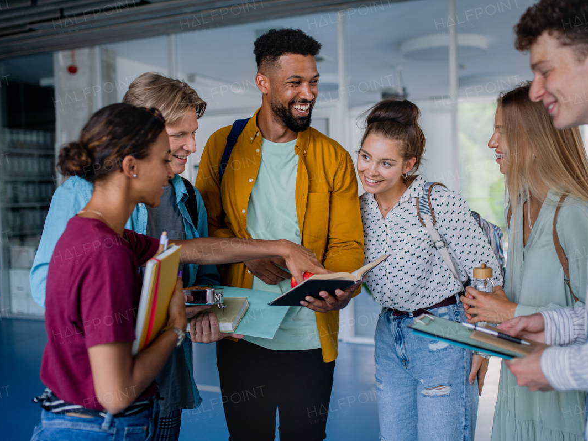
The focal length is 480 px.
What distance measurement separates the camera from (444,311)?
6.23ft

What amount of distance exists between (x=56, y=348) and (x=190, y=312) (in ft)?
1.77

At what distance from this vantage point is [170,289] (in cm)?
124

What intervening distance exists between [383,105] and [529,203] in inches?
28.7

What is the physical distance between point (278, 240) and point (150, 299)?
692 millimetres

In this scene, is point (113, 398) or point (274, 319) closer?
point (113, 398)

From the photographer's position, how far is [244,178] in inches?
80.7

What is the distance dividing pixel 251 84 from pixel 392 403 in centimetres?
592

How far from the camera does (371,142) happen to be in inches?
78.3

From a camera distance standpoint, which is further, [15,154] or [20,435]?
[15,154]

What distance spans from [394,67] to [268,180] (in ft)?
22.0

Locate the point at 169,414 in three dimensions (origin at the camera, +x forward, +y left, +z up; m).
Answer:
(1.75, 0.45, -0.70)

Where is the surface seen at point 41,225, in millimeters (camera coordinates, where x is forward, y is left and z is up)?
(7302, 3773, -70)

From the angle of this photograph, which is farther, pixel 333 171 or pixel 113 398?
pixel 333 171

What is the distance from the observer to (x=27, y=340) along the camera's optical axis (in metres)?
5.49

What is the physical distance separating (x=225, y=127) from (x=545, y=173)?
4.41 feet

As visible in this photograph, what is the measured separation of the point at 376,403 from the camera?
3573mm

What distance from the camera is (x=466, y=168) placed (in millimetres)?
6627

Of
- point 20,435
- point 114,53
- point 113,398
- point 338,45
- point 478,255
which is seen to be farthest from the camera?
point 114,53

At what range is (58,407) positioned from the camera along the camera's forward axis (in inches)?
44.7

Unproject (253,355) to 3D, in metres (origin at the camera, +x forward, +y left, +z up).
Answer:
(2.04, 0.17, -0.57)

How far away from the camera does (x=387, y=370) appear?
6.27 feet

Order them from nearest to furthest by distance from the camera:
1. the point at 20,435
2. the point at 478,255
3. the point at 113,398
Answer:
the point at 113,398
the point at 478,255
the point at 20,435
